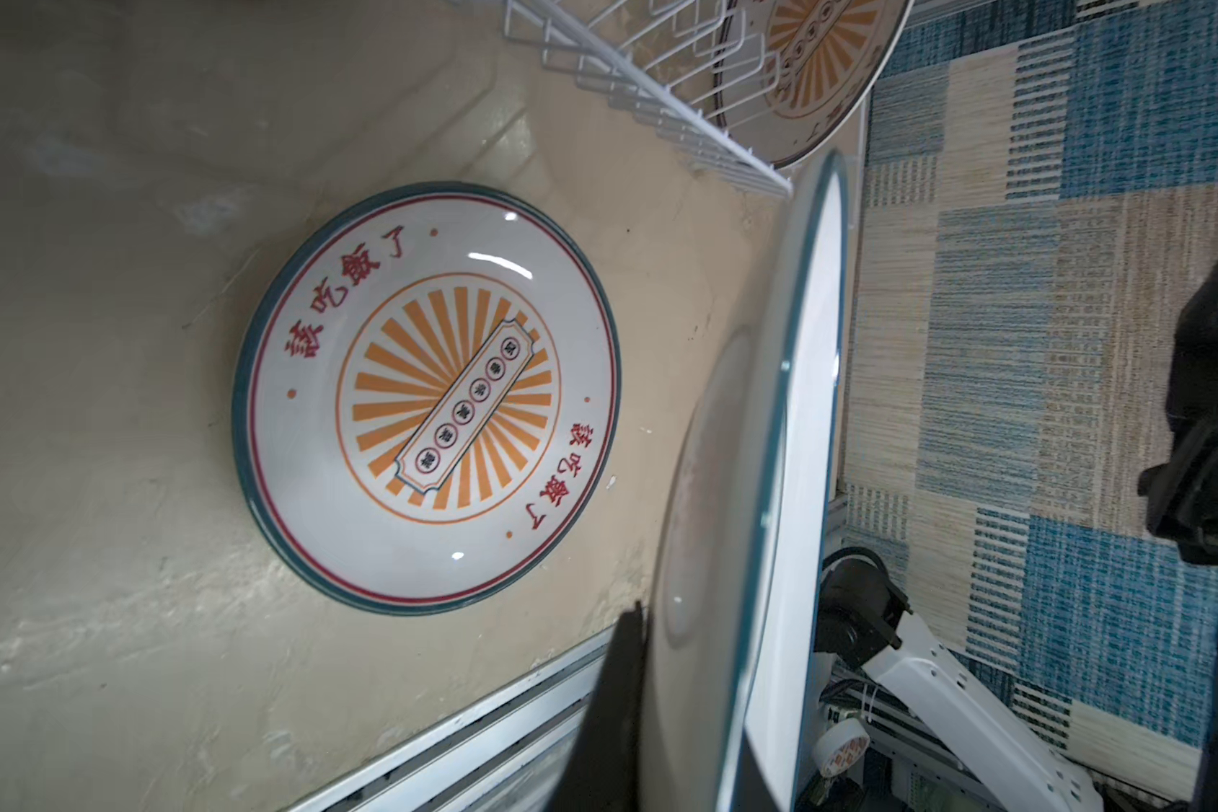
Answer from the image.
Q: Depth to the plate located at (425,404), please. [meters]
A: 0.247 m, roughly.
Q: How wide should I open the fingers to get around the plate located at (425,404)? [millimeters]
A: I'd put it at 198 mm.
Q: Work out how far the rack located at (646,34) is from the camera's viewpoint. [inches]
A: 14.1 in or so.
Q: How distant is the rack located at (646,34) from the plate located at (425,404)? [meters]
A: I get 0.292 m.
